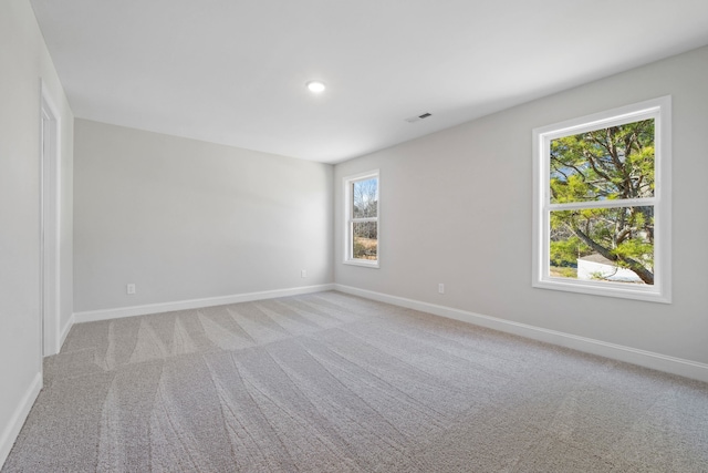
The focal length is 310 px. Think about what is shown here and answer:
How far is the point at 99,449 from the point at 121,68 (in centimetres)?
281

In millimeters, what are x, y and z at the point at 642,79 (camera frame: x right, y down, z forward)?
(2405, -1311, 2607)

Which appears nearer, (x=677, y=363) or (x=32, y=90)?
(x=32, y=90)

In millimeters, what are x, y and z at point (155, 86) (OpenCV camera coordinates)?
(-1893, -1424, 2979)

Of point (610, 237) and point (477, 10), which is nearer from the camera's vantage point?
point (477, 10)

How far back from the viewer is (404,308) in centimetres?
459

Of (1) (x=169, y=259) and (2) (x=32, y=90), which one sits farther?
(1) (x=169, y=259)

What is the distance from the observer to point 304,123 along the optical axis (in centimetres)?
392

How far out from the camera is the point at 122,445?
1.60 m

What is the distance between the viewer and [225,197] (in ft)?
15.8

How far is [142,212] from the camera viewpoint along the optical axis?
13.6ft

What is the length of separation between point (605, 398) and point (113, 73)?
4.62 m

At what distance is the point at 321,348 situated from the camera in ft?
9.79

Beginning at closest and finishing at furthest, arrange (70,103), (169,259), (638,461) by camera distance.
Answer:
1. (638,461)
2. (70,103)
3. (169,259)

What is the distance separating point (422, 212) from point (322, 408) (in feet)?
10.1

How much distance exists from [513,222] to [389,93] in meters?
1.91

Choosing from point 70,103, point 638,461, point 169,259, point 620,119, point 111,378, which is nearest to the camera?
point 638,461

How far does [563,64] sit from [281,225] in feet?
14.1

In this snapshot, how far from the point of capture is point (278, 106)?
3.43m

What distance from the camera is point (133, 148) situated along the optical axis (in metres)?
4.09

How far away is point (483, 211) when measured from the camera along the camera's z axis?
145 inches

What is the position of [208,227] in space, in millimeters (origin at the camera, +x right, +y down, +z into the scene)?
(-2170, -132, 4660)

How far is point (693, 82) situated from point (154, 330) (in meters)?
5.40
